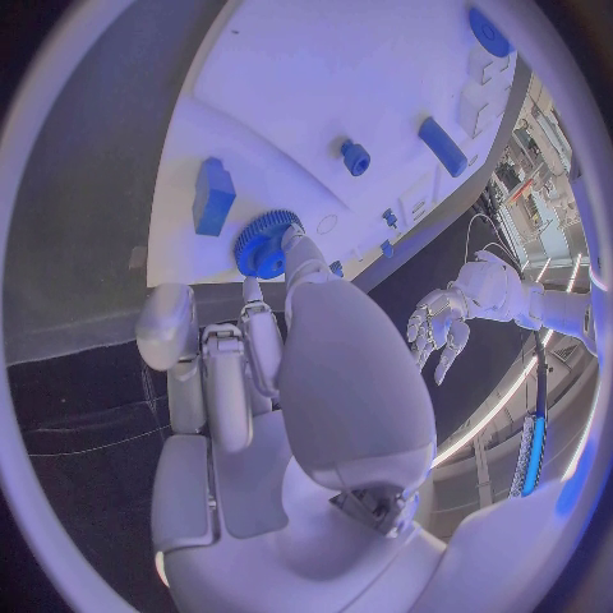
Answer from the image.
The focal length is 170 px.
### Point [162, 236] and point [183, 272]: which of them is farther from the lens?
point [183, 272]

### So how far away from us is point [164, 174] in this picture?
5.5 centimeters

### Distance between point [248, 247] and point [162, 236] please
5.8 centimeters

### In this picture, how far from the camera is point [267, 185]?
9.6 centimeters

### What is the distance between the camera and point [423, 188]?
17.1 centimeters

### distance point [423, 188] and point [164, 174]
26.0 centimeters

